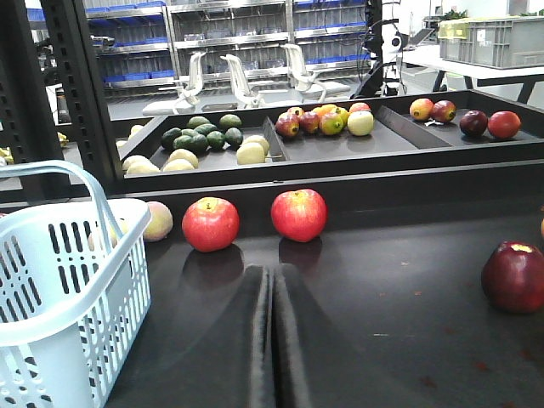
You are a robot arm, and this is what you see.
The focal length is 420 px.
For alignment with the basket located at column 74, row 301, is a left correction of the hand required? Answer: yes
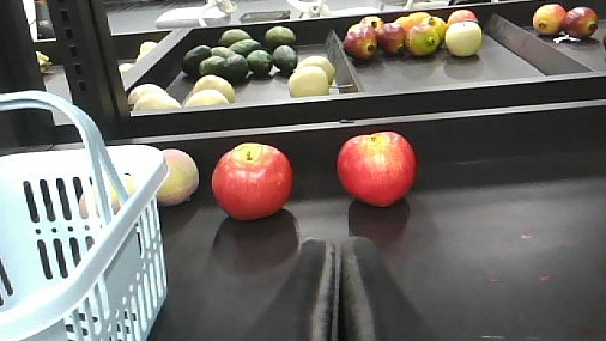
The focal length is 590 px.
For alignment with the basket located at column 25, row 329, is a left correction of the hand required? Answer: yes
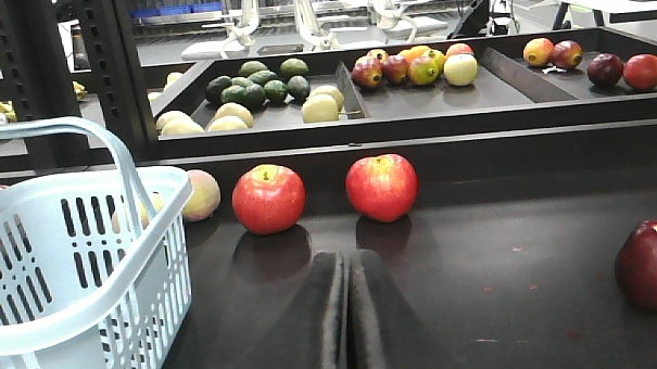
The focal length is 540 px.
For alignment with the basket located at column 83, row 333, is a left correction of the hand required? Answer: yes
